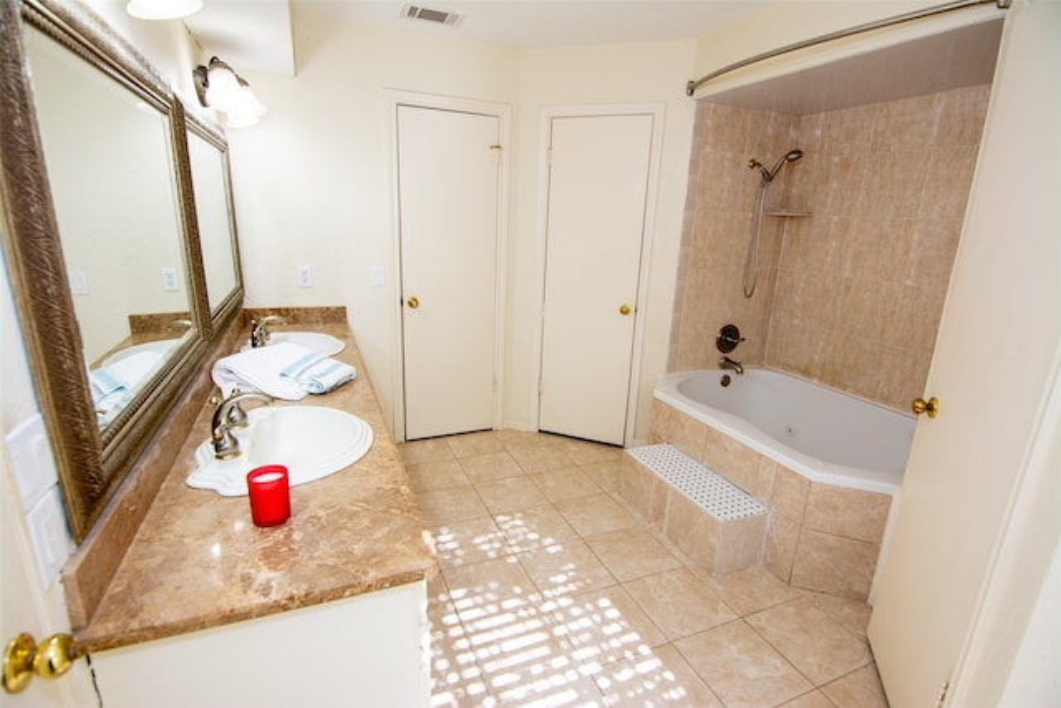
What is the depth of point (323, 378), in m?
1.81
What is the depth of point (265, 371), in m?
1.72
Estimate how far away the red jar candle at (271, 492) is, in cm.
102.1
